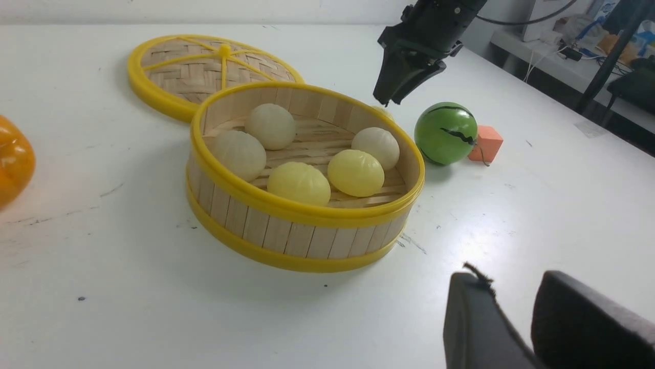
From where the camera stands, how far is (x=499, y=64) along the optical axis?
1.481 m

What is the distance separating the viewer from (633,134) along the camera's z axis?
1166 mm

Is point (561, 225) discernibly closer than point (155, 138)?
No

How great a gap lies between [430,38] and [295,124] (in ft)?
0.549

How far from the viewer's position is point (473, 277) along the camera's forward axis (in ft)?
0.362

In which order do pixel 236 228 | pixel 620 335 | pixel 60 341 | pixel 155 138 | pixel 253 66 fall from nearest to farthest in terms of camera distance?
pixel 620 335
pixel 60 341
pixel 236 228
pixel 155 138
pixel 253 66

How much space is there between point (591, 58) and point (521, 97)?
2.582 ft

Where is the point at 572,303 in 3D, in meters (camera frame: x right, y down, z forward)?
(0.052, 0.024, 0.099)

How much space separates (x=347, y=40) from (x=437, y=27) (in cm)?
43.9

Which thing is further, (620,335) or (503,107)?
(503,107)

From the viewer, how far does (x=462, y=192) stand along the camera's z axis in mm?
553

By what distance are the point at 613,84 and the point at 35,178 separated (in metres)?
1.277

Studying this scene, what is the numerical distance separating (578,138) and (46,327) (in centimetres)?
79.3

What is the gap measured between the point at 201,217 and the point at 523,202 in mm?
389

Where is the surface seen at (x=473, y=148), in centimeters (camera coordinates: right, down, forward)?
(17.7, -5.2, 57.1)

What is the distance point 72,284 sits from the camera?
322mm

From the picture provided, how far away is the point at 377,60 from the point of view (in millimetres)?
841

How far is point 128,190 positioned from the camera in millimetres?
409

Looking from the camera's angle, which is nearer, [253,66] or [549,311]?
[549,311]

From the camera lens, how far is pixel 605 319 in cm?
9.4

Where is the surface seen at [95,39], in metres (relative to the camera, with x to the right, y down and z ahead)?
(-0.314, -0.202, 0.622)

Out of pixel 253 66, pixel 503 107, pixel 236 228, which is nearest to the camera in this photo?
pixel 236 228

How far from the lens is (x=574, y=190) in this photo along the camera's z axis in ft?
2.063
